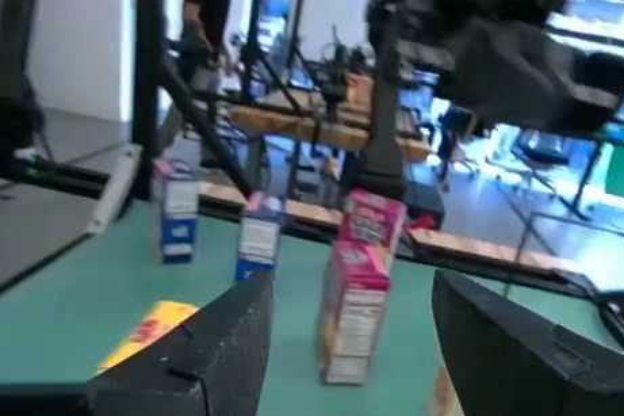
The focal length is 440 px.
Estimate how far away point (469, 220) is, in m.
3.51
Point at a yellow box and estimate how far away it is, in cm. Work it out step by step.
Pixel: (169, 313)
Opposite edges: (97, 366), (181, 304)
Span in the image = sqrt((181 - 97)^2 + (366 - 304)^2) = 104 px
True span ≈ 6.2 cm
Distance = focal length * true span / span in the image = 440 * 6.2 / 104 = 26.2 cm
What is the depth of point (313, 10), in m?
3.21
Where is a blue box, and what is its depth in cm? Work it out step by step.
Pixel: (172, 189)
Opposite edges: (175, 160), (175, 263)
Span in the image = 263 - 160 = 103 px
True span ≈ 13.5 cm
Distance = focal length * true span / span in the image = 440 * 13.5 / 103 = 57.7 cm
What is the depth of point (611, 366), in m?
0.06
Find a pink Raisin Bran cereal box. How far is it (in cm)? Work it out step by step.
Pixel: (356, 287)
Opposite edges: (338, 384), (364, 243)
Span in the image = sqrt((364 - 338)^2 + (384 - 243)^2) = 143 px
True span ≈ 13.7 cm
Distance = focal length * true span / span in the image = 440 * 13.7 / 143 = 42.2 cm
